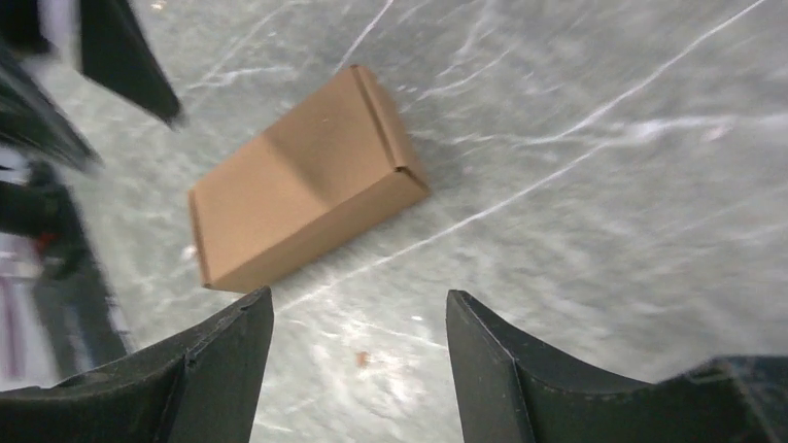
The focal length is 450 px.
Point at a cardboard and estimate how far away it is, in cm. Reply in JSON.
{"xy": [324, 175], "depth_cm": 30.5}
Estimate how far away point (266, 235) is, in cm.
32.0
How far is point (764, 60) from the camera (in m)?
0.239
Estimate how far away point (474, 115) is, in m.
0.317
